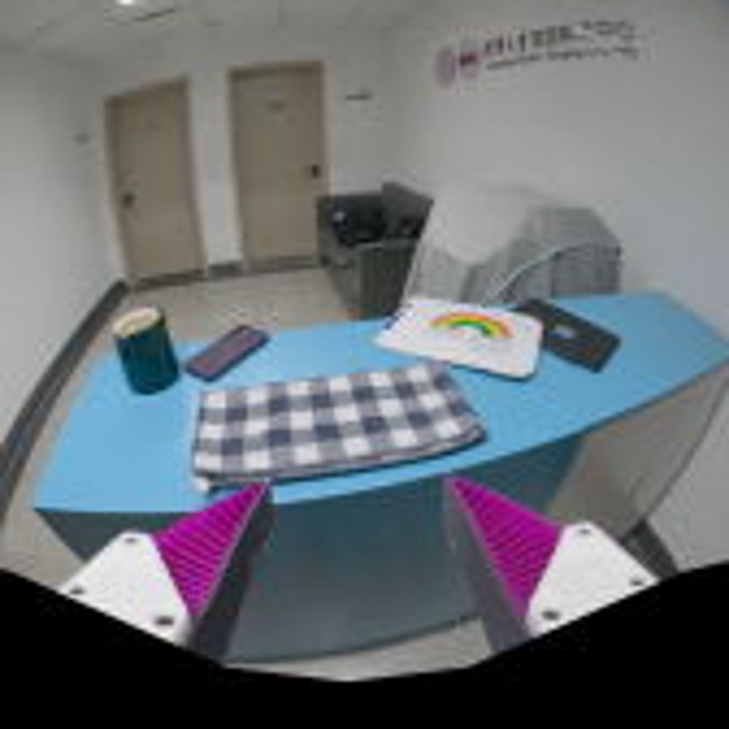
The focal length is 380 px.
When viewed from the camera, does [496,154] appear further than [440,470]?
Yes

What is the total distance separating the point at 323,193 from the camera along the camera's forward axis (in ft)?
11.769

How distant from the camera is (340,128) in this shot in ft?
10.521

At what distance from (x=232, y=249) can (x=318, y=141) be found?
141.5cm

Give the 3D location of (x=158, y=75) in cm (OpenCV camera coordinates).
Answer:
(-195.8, -272.9, 239.9)

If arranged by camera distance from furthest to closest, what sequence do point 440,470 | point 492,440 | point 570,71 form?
point 570,71
point 492,440
point 440,470

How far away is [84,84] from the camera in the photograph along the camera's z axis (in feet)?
6.700

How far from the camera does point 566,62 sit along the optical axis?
3.465 ft

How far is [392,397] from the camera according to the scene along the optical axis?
0.538 meters

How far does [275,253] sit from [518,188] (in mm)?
2918

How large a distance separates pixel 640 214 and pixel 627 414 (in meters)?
0.985

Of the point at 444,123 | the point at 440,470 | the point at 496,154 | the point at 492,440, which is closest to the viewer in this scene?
the point at 440,470

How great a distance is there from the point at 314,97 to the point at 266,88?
0.491 m

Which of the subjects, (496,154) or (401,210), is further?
(401,210)

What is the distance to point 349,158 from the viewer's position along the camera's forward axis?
133.39 inches

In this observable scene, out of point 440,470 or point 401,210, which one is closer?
point 440,470

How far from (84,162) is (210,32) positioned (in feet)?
5.682

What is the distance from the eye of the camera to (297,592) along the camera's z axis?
55.9 cm

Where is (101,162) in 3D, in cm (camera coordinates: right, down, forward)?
(-260.0, -195.9, 267.3)

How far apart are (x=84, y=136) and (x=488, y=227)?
3.747 meters

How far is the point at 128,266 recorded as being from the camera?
10.922 feet

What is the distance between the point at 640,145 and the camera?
0.903 meters

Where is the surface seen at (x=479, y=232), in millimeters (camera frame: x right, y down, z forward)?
(367, -411, 1109)
